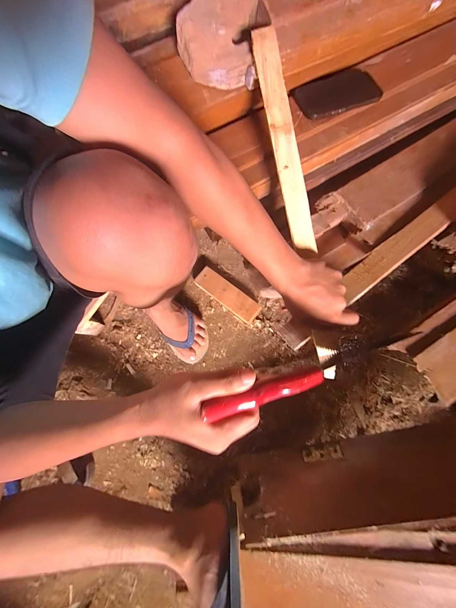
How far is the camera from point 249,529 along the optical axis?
417 millimetres

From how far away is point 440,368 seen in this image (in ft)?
1.362

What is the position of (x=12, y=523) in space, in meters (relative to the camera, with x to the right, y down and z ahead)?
(-0.313, 0.319, 0.335)

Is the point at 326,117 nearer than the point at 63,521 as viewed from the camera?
No

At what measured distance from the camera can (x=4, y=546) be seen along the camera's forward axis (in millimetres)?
319

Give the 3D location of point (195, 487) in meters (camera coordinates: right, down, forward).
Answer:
(-0.075, 0.423, 0.531)

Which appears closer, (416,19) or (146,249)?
(146,249)

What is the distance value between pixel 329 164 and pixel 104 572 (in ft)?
3.234

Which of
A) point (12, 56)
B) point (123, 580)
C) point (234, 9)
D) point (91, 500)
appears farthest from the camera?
point (123, 580)

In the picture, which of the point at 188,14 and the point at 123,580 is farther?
the point at 123,580

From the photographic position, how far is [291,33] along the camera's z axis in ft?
1.098

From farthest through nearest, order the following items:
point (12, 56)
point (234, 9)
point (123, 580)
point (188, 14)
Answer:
point (123, 580) > point (234, 9) > point (188, 14) > point (12, 56)

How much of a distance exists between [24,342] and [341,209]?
622 millimetres

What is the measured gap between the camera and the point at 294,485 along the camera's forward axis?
438 mm

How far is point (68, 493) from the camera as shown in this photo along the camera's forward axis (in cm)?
39.2

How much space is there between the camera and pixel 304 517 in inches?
15.77

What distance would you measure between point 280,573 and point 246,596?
79mm

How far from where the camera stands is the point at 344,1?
1.132ft

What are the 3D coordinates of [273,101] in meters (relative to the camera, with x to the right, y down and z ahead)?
(0.065, -0.292, 0.332)

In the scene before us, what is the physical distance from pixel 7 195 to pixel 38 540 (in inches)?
18.38

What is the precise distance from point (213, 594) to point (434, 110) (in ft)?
3.299

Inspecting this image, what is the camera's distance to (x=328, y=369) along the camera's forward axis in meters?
0.369

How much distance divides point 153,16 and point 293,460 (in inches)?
31.99
